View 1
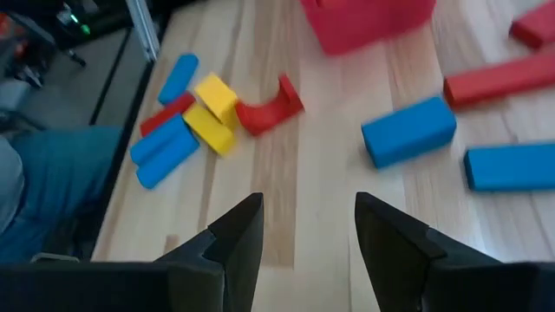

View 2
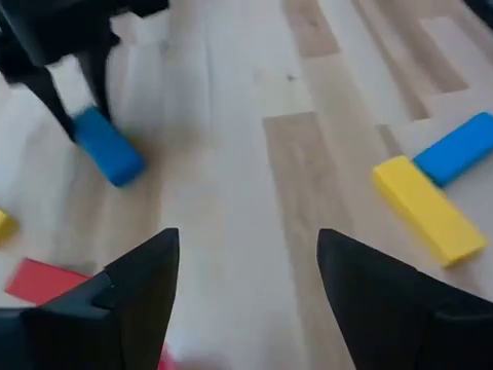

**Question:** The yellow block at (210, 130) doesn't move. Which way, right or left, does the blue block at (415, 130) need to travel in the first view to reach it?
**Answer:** Left

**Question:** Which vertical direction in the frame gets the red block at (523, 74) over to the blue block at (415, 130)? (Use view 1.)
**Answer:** Down

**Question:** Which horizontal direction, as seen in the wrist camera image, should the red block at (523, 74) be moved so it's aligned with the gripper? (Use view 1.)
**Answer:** Left

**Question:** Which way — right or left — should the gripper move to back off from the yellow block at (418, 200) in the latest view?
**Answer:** Left

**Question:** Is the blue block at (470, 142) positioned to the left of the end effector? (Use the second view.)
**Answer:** No

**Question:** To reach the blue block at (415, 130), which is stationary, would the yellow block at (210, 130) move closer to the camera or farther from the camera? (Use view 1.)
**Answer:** Closer

